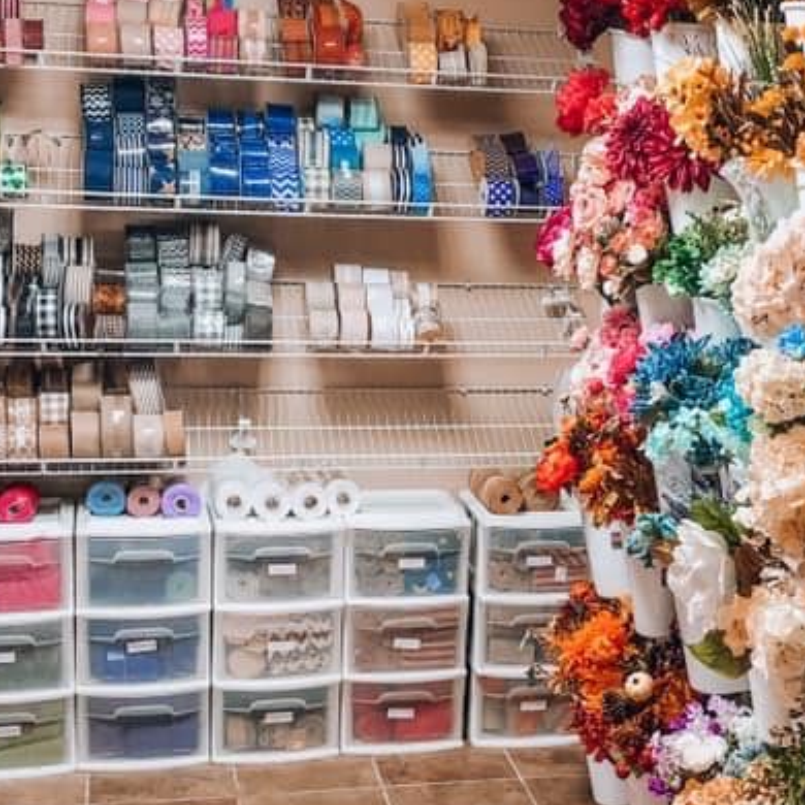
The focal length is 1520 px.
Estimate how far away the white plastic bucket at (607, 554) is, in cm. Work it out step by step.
Endpoints: (583, 519), (627, 600)
Actual span ~ 21.4 cm
Span in the image = sqrt((627 - 583)**2 + (600 - 519)**2) = 92 px
Distance from the camera = focal length * actual span / span in the image = 1520 * 21.4 / 92 = 353.6 cm
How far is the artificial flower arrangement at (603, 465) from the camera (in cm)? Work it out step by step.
Endpoints: (599, 388), (599, 524)
Actual span ~ 28.9 cm
Span in the image = 524 - 388 = 136 px
Distance from the camera = focal length * actual span / span in the image = 1520 * 28.9 / 136 = 323.0 cm
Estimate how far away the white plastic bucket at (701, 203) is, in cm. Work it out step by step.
Endpoints: (668, 215), (730, 183)
Actual span ~ 13.8 cm
Span in the image = sqrt((730 - 668)**2 + (215 - 183)**2) = 70 px
Distance from the camera = focal length * actual span / span in the image = 1520 * 13.8 / 70 = 299.7 cm
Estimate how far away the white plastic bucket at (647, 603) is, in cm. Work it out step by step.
Endpoints: (638, 558), (652, 640)
Actual span ~ 18.1 cm
Span in the image = sqrt((652 - 638)**2 + (640 - 558)**2) = 83 px
Distance from the camera = focal length * actual span / span in the image = 1520 * 18.1 / 83 = 331.5 cm
